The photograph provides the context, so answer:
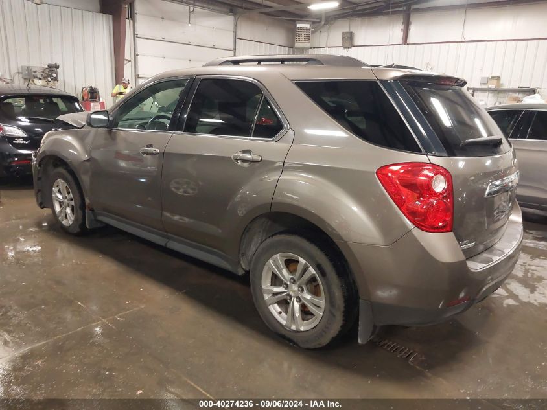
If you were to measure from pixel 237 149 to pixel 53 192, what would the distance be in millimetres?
2535

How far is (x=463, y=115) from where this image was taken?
2223mm

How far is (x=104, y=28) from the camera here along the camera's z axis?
32.5ft

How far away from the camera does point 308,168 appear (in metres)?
2.11

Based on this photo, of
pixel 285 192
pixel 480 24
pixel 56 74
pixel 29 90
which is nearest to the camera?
pixel 285 192

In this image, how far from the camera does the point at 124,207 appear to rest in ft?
10.7

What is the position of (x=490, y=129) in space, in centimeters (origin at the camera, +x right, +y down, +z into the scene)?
(129, -45, 240)

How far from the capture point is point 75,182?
3.72m

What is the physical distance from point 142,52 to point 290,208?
9967mm

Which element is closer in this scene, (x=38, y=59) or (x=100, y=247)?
(x=100, y=247)

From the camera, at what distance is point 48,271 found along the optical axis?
3.27 metres

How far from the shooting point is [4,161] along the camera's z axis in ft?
18.7

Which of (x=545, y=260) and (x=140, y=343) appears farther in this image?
(x=545, y=260)

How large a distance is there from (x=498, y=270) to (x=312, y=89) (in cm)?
137

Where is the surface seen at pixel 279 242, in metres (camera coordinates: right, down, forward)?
(0.03, 0.21, 2.25)

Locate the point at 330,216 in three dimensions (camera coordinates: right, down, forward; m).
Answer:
(0.28, 0.05, 1.98)

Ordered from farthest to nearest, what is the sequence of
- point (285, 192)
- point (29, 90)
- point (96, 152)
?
point (29, 90), point (96, 152), point (285, 192)

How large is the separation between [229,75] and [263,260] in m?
1.24

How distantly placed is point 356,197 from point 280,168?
18.8 inches

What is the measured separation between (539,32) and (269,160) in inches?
409

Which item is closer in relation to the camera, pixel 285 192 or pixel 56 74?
pixel 285 192

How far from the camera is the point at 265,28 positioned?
1363 cm

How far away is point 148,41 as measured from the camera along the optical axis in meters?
10.6
